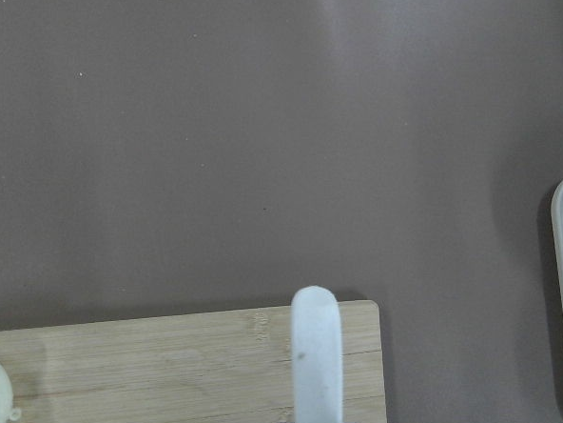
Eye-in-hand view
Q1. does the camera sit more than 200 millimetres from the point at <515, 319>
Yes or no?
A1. Yes.

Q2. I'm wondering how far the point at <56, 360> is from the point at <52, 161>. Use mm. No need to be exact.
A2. 128

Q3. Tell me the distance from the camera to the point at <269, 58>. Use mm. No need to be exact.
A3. 325

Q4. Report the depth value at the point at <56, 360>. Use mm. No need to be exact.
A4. 274

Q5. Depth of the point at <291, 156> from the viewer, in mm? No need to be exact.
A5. 324

